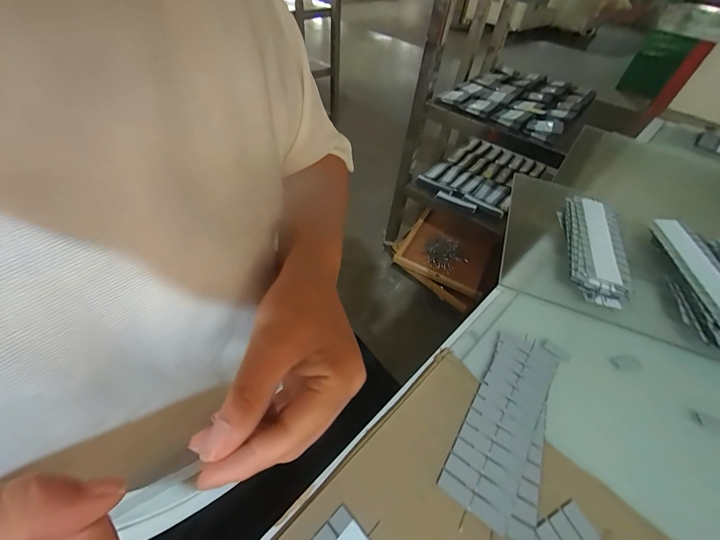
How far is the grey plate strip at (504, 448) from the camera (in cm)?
20.4
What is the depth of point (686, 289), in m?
0.270
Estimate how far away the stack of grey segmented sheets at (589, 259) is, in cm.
30.7
